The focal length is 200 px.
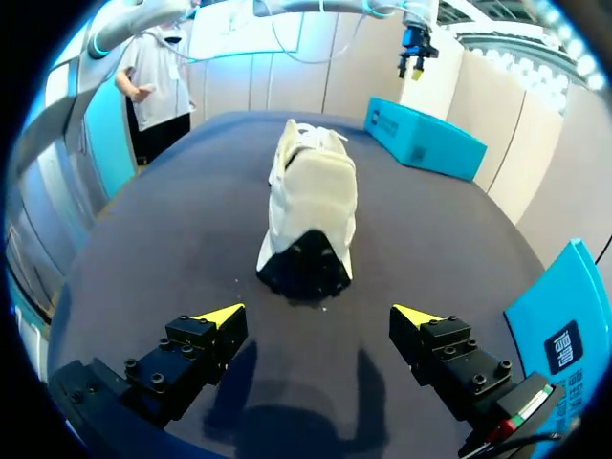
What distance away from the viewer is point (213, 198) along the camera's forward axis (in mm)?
268

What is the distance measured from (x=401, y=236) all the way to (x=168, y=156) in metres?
0.541

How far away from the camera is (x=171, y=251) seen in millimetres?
187

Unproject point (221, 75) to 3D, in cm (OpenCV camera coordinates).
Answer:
(-90.2, -147.7, 124.9)

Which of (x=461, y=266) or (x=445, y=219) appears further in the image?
(x=445, y=219)

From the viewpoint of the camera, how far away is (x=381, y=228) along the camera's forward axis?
0.870 feet

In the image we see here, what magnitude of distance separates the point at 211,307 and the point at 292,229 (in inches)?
4.16

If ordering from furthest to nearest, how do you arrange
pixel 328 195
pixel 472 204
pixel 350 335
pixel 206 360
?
pixel 472 204, pixel 350 335, pixel 328 195, pixel 206 360

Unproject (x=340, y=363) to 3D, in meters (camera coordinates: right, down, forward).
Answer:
(0.017, 0.102, 0.136)

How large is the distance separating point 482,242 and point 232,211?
419 mm

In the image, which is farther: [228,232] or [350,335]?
[228,232]

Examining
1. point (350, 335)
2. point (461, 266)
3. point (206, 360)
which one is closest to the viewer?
point (206, 360)

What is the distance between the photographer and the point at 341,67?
52.94 inches

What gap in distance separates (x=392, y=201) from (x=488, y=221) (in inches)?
10.59

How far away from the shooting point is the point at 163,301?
0.474 feet

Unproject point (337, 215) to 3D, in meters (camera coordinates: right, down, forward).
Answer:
(0.012, -0.013, 0.130)

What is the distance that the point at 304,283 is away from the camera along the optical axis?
0.160 meters

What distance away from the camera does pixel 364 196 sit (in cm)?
31.8

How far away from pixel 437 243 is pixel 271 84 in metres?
1.957

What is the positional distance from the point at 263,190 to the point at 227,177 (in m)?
0.084

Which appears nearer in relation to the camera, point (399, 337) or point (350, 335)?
point (399, 337)

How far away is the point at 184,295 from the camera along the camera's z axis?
0.156m

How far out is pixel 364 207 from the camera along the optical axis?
29.6 centimetres
